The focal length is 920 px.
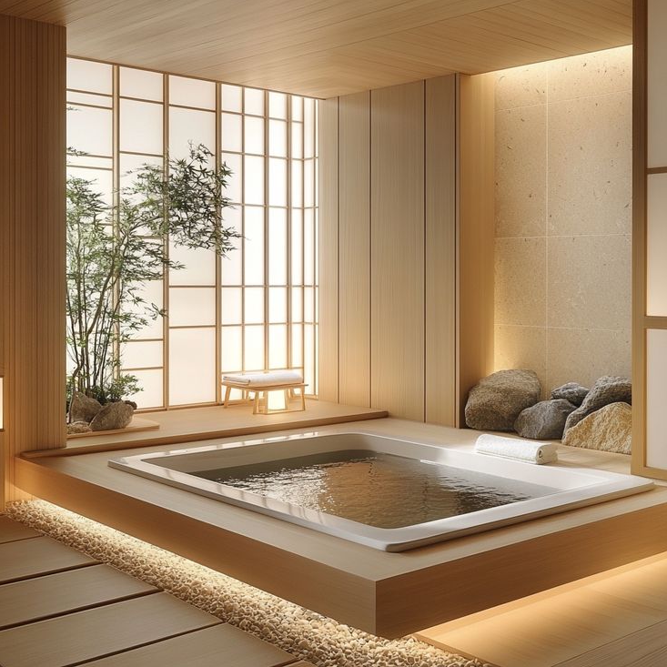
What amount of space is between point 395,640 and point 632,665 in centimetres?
80

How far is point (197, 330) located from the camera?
24.1ft

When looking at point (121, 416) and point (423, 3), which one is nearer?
point (423, 3)

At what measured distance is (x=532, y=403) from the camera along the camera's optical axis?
6.08 m

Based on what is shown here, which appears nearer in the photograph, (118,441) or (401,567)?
(401,567)

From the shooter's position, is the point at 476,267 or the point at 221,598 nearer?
the point at 221,598

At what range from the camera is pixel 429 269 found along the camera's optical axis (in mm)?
6520

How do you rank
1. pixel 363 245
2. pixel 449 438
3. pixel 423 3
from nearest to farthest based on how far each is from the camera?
pixel 423 3
pixel 449 438
pixel 363 245

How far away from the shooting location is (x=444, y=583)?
3.15 metres

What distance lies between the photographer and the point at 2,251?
5.09 metres

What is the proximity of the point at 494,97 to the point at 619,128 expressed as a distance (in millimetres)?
1040

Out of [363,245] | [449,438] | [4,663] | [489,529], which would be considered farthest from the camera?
[363,245]

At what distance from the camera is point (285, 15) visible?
4979 mm

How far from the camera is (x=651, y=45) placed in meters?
4.54

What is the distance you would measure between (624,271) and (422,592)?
11.1 ft

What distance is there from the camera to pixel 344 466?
5.38m

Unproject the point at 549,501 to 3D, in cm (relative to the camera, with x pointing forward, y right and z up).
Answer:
(393, 92, -72)

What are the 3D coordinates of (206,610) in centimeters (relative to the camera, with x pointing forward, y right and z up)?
(357, -49, -107)

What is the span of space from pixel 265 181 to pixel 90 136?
5.17ft

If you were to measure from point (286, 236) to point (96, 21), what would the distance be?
3.05 m

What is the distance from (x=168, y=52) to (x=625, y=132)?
293 cm

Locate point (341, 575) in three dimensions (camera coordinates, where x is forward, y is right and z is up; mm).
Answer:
(3080, 27, -811)

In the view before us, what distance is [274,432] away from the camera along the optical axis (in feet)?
20.0
